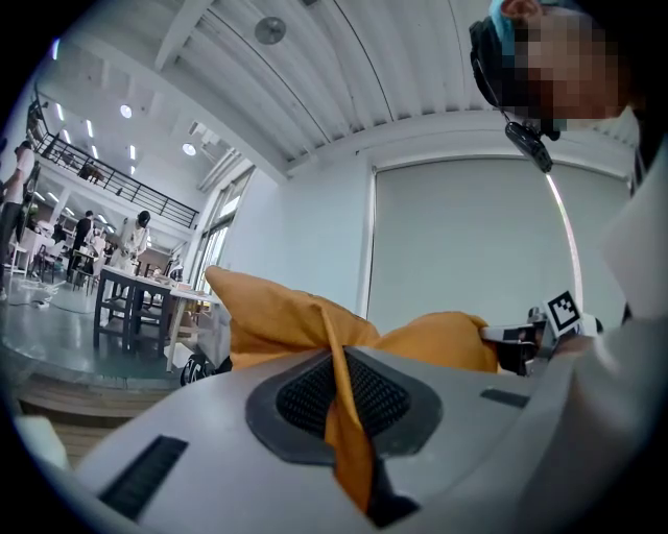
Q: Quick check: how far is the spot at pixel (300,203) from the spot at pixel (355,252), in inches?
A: roughly 35.6 inches
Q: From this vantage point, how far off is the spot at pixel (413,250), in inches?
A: roughly 42.3 inches
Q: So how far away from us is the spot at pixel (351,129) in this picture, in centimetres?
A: roughly 132.6 centimetres
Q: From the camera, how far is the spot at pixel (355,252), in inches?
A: roughly 42.8 inches
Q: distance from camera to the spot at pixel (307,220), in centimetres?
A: roughly 143.1 centimetres
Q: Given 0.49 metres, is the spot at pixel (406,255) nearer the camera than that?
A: no
